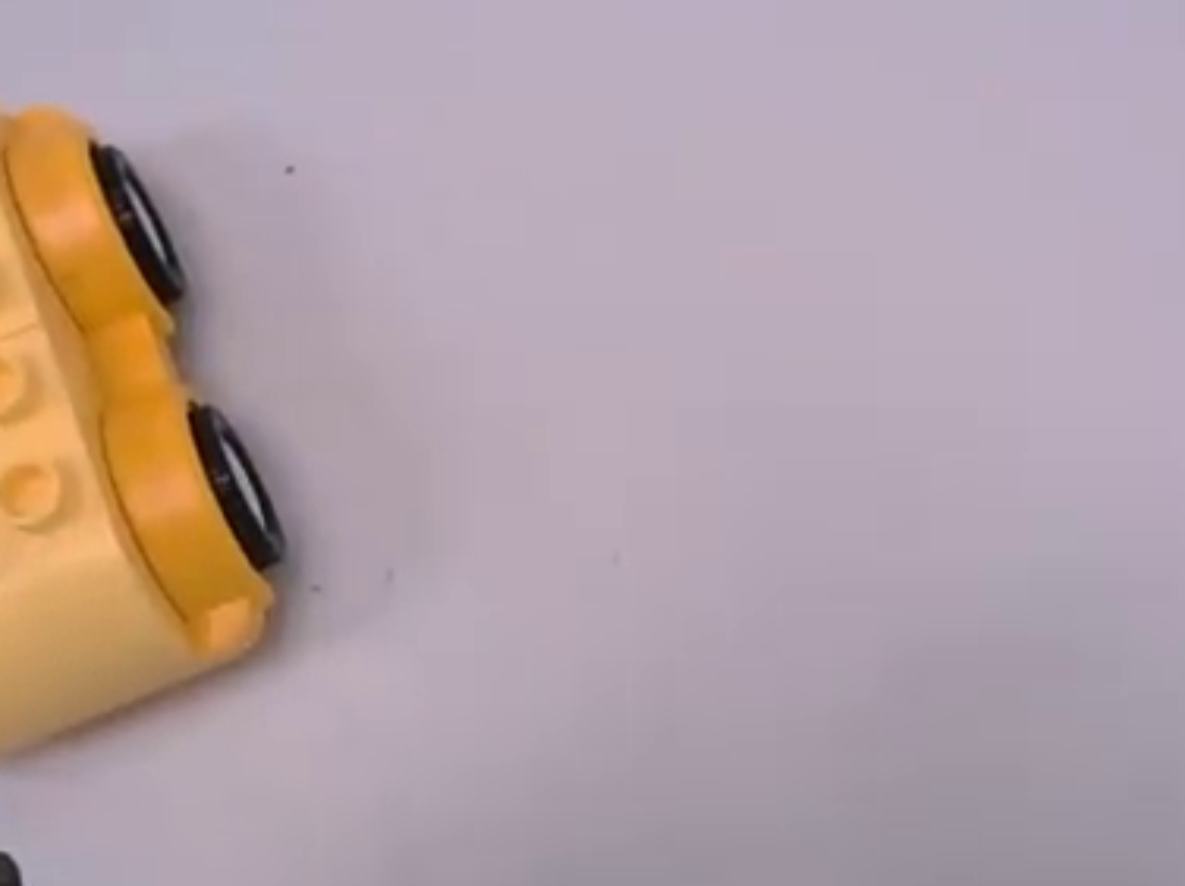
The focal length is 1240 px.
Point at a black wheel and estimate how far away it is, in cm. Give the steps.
Position in the image: (155, 256)
Edge pixels: (104, 147), (176, 301)
Span in the image = sqrt((176 - 104)^2 + (301 - 147)^2) = 170 px
Actual span ≈ 2.6 cm
Depth = focal length * actual span / span in the image = 1240 * 2.6 / 170 = 19.0 cm
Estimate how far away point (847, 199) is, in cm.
21.7
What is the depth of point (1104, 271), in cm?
21.5
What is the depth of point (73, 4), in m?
0.22
